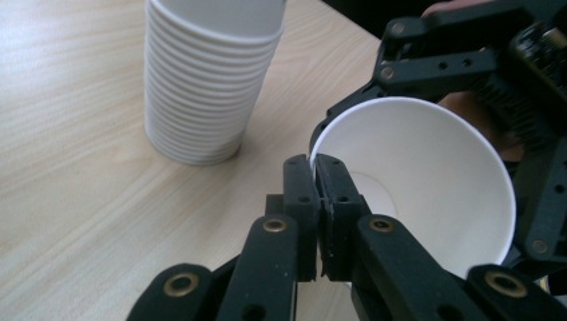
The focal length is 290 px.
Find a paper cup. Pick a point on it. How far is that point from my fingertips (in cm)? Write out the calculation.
Where the fingertips would meet: pixel (308, 179), depth: about 11.4 cm
Paper cup: pixel (429, 181), depth: about 11.5 cm
Ahead = object depth - fingertip depth = 11.5 - 11.4 = 0.1 cm
Right of the fingertips: about 4.9 cm
Down from the fingertips: about 0.1 cm
Straight-line distance = sqrt(ahead^2 + right^2 + down^2) = sqrt(0.1^2 + 4.9^2 + 0.1^2) = 4.9 cm
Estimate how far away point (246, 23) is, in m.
0.136
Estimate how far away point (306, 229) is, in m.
0.077
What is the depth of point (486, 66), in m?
0.122
